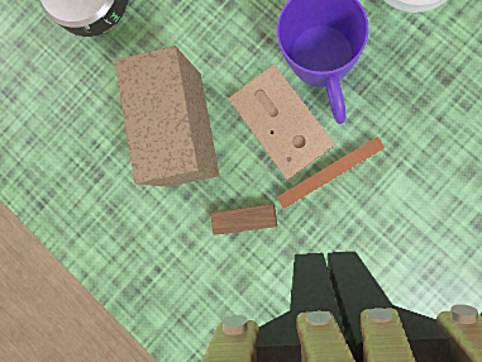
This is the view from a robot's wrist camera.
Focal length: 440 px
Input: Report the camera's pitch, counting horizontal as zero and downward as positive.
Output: 80 deg
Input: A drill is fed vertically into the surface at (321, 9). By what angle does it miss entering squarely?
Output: 84 deg
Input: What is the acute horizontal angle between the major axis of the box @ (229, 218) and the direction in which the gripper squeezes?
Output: 5 deg
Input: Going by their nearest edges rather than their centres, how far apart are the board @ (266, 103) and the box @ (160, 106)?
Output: 24 mm
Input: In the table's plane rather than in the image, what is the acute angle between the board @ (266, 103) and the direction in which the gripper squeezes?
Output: 57 deg
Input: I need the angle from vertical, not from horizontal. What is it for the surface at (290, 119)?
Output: 90 deg
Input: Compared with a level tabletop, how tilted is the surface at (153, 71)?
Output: 0 deg
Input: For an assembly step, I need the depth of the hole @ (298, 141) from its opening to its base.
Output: 7 mm
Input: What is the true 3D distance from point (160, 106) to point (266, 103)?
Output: 116 mm
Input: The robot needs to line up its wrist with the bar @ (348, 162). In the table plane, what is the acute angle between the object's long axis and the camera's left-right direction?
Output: 31 deg
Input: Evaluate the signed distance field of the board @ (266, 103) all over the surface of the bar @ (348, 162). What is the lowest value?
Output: 10 mm
